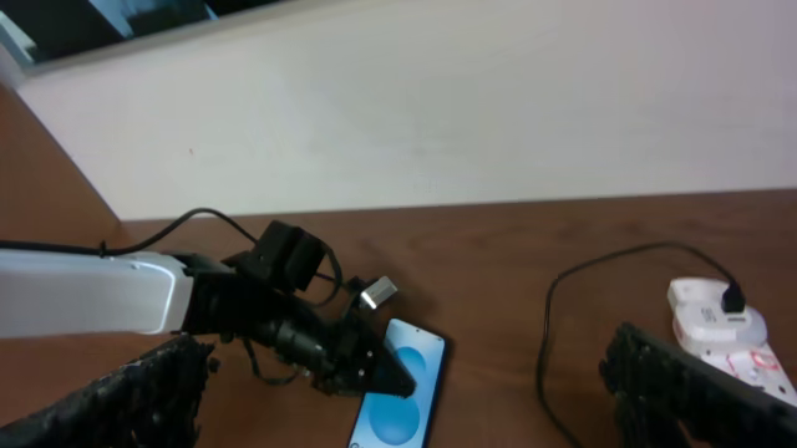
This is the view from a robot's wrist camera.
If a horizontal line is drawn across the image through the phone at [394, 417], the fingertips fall above it.
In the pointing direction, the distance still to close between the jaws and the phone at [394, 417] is 234 millimetres.
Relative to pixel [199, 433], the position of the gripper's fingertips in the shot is higher.
